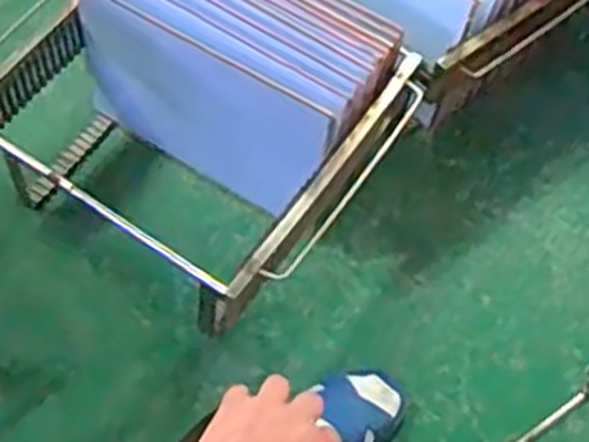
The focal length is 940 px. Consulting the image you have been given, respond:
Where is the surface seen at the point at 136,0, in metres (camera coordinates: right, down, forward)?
(-0.225, -0.315, 1.320)

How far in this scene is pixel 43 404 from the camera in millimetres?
1262

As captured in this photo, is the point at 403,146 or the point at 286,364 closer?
the point at 286,364

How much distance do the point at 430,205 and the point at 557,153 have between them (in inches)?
10.44

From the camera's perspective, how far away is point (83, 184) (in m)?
1.441

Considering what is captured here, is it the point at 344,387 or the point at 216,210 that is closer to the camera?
the point at 344,387

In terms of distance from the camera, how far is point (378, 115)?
4.133 ft

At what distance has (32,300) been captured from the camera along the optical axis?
1329 mm

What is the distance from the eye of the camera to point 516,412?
135.9cm

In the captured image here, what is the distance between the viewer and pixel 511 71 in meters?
1.619

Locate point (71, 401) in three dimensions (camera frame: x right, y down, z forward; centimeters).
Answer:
(-30.3, 24.4, 126.9)

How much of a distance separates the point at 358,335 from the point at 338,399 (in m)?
0.153

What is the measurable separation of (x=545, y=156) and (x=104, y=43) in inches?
29.51

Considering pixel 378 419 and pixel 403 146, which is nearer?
pixel 378 419

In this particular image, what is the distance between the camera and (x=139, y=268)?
137.6 centimetres

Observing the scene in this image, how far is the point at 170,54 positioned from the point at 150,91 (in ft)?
0.218

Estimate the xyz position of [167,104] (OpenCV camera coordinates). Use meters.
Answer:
(-0.189, -0.173, 1.387)

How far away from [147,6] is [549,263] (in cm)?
69.5

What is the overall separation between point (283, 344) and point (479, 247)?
339 millimetres

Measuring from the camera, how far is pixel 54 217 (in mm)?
1385

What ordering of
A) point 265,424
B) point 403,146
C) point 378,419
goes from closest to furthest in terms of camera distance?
point 265,424 → point 378,419 → point 403,146

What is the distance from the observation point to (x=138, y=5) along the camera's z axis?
1323 millimetres

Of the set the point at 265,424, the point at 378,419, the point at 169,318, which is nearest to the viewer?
the point at 265,424
